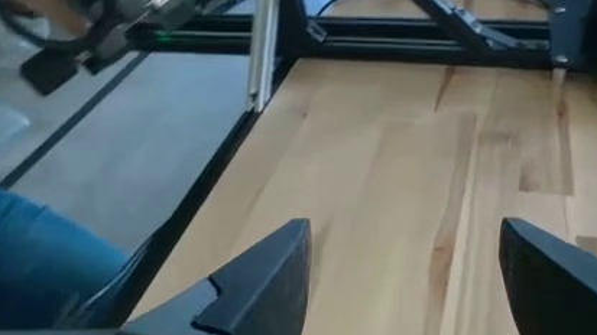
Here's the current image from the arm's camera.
Prompt: Give the depth of point (x=139, y=64) relative to the camera.
Response: In camera coordinates, point (x=139, y=64) has a depth of 249.8 cm.

Prompt: From this vantage point, how far off is point (x=573, y=18)?
Response: From where the picture was taken, point (x=573, y=18) is about 48.3 cm away.

Prompt: Which of point (x=519, y=51) and point (x=97, y=311) is at the greater distance from the camera?
Response: Of point (x=519, y=51) and point (x=97, y=311), the one farther from the camera is point (x=519, y=51).

Prompt: What depth would a depth sensor at the camera report for point (x=521, y=12)?
Response: From where the picture was taken, point (x=521, y=12) is about 56.6 cm away.

